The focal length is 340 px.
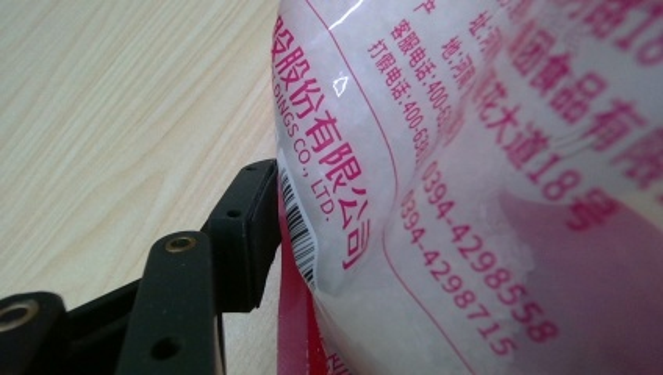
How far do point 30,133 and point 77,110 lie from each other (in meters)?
0.03

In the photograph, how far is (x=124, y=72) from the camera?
0.18 meters

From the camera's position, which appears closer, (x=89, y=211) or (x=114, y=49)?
(x=89, y=211)

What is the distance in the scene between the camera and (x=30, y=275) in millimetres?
147

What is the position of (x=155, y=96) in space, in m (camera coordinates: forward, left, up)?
(0.168, 0.087, 0.046)

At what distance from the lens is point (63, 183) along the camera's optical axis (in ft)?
0.54

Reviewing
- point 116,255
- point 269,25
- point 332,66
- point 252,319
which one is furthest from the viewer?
point 269,25

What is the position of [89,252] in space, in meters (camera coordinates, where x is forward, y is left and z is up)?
(0.143, 0.103, -0.027)

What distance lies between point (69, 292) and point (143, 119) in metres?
0.08

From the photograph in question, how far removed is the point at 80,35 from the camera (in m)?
0.21

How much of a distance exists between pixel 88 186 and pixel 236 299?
0.442 ft

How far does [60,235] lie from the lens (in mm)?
151

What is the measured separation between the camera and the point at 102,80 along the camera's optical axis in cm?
18.5

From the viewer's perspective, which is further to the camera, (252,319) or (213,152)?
(213,152)

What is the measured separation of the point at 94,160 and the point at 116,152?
13 mm

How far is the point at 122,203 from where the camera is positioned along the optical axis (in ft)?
0.49

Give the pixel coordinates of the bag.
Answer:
(469,194)

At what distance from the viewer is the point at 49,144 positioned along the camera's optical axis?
0.579 feet
